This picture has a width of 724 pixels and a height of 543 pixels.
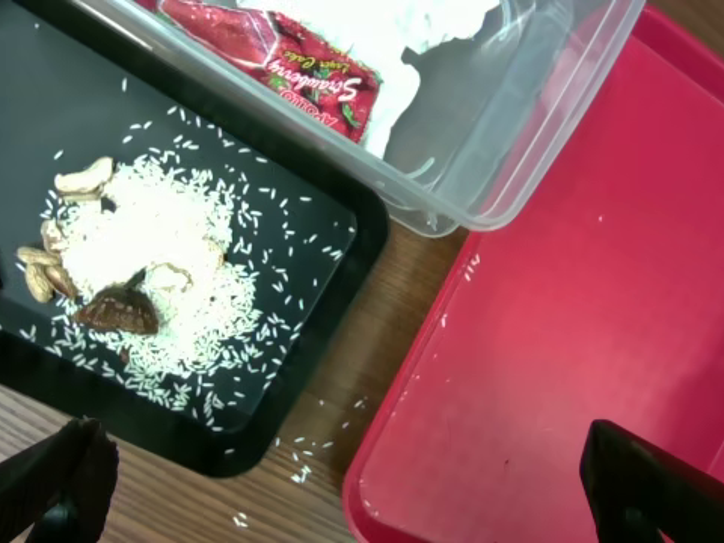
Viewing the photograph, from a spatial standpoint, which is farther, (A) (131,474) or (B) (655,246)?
(B) (655,246)

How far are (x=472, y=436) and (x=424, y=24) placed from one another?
0.27 m

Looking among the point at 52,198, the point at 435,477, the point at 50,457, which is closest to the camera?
the point at 50,457

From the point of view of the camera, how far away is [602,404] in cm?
36.9

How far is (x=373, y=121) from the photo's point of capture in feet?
0.97

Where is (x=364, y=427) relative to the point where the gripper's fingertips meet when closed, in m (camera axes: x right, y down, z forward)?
(0.005, 0.072, 0.237)

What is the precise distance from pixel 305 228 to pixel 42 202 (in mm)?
151

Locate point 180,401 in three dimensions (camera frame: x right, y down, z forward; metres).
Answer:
(-0.113, 0.081, 0.300)

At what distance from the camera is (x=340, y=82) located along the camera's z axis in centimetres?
28.1

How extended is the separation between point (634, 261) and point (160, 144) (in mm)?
335

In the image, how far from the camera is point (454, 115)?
12.52 inches

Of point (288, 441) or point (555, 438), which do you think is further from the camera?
point (555, 438)

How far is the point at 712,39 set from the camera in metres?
0.36

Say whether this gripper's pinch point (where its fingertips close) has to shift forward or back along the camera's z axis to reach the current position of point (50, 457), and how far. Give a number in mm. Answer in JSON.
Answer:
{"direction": "back", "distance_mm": 20}

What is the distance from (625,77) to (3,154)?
400 mm

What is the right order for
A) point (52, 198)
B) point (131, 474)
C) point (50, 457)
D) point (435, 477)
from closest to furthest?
point (50, 457)
point (52, 198)
point (131, 474)
point (435, 477)

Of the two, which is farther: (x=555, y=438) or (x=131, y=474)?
(x=555, y=438)

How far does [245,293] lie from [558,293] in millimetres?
219

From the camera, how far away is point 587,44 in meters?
0.24

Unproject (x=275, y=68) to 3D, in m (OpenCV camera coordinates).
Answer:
(-0.048, -0.113, 0.270)

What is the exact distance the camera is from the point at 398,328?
331 mm

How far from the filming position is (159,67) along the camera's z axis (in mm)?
268

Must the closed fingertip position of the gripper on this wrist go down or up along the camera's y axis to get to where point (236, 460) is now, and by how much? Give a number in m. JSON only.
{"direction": "down", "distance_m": 0.084}

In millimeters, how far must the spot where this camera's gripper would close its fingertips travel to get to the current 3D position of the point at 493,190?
182

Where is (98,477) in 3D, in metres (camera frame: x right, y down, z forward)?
(-0.049, 0.038, 0.089)

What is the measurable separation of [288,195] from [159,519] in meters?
0.22

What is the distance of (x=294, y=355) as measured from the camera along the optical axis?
312mm
